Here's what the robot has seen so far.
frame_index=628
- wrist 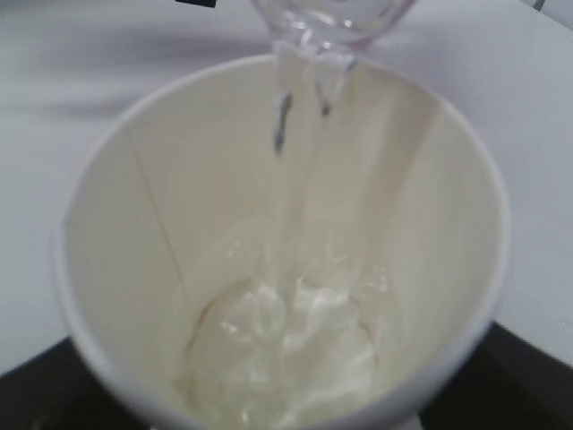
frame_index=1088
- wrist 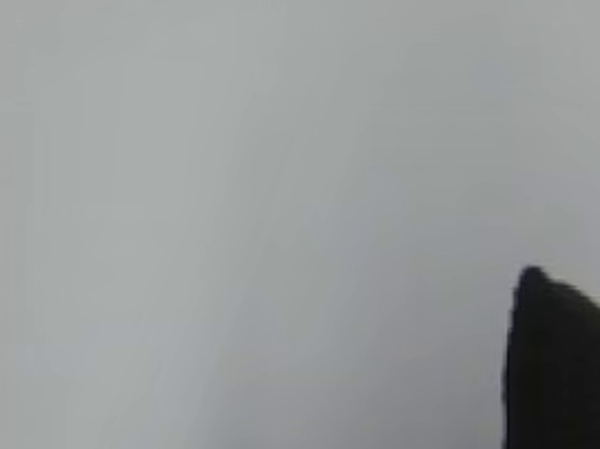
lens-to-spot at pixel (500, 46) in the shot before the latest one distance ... 337 mm
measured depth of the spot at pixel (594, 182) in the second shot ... 383 mm
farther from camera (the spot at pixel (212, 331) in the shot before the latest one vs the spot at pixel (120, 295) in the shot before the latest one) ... the spot at pixel (212, 331) in the shot before the latest one
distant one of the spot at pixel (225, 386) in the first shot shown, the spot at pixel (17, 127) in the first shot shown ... the spot at pixel (17, 127) in the first shot shown
